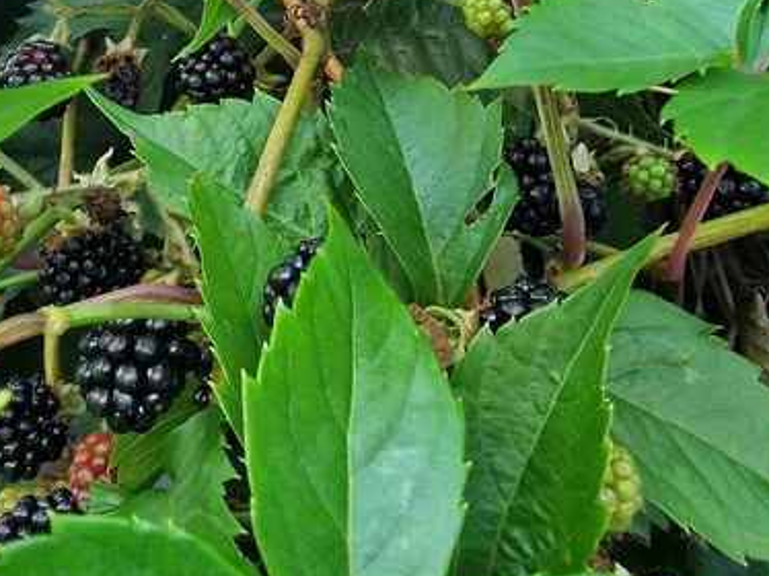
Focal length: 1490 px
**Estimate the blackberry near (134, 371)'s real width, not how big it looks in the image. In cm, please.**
around 2cm

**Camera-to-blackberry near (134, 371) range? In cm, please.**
around 25cm

